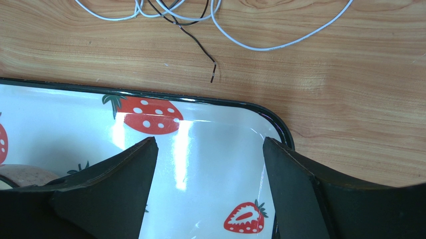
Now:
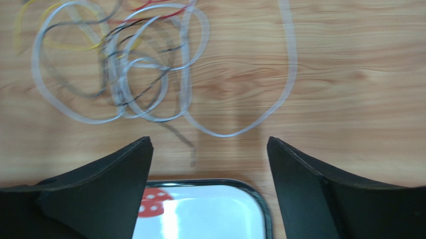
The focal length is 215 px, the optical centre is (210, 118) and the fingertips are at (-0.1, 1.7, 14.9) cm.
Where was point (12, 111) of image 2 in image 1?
out of view
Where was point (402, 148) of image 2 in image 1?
out of view
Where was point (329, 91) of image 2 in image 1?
[407, 11]
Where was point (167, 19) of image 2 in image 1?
out of view
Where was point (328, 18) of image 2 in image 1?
out of view
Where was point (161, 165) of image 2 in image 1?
[177, 79]
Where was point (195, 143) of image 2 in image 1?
[218, 58]
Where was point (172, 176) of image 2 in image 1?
[187, 93]
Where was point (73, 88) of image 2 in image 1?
out of view
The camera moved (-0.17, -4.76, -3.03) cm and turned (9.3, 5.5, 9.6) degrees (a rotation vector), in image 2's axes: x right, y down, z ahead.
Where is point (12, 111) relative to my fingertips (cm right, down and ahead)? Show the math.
In image 1: out of view, so can't triangulate
Depth by eye: about 25.0 cm
Right of the camera: about -23.3 cm
Down from the camera: about -0.9 cm
From the fingertips = (right, down, depth) - fingertips = (-23.3, -0.9, 25.0) - (-0.1, 1.7, 14.9) = (-23.2, -2.6, 10.1) cm
Between the fingers? no
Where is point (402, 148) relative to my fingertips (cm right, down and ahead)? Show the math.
In image 1: out of view, so can't triangulate
Depth by eye: about 21.0 cm
Right of the camera: about 19.0 cm
Down from the camera: about 2.9 cm
From the fingertips = (right, down, depth) - fingertips = (19.0, 2.9, 21.0) - (-0.1, 1.7, 14.9) = (19.1, 1.2, 6.1) cm
Between the fingers? no
